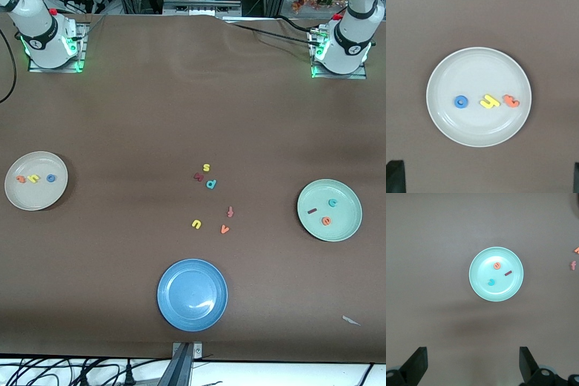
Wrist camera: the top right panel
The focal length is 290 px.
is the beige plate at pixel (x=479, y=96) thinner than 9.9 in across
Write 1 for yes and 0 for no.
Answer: 1
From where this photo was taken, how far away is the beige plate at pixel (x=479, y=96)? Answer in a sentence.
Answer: The range from the camera to the beige plate at pixel (x=479, y=96) is 0.563 m.
